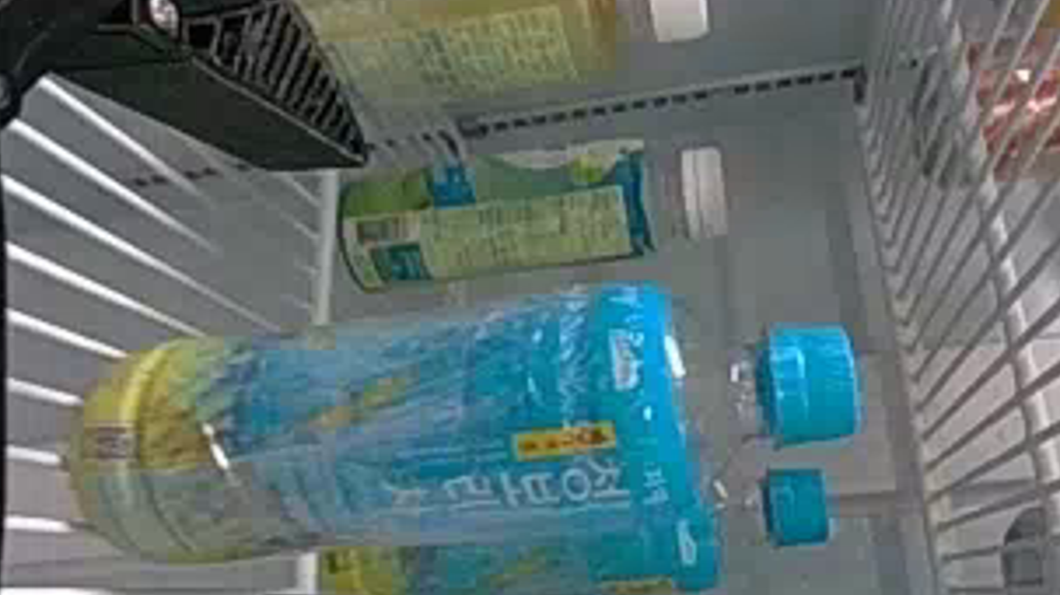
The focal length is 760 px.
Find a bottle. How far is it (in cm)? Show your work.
Pixel: (533, 418)
Edges: (70, 463), (856, 384)
Apparent size = sqrt((856 - 70)^2 + (463 - 384)^2) = 790 px
Physical size: about 20.7 cm
Distance from the camera = focal length * physical size / apparent size = 760 * 20.7 / 790 = 19.9 cm
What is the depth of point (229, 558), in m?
0.215
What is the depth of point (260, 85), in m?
0.144
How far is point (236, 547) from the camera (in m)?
0.208
